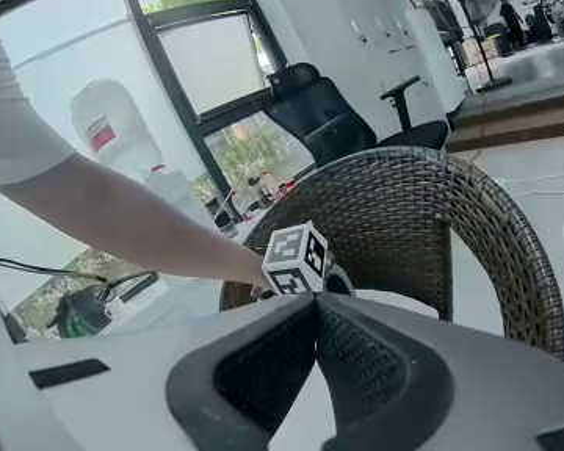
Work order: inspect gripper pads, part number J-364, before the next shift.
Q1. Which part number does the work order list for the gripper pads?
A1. J-364

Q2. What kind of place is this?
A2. It is an indoor room with large windows and a pale floor, like an office or workshop.

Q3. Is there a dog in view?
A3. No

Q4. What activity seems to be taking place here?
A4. Handling a device with a marker cube

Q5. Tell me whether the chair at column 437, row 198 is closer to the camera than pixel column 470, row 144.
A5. yes

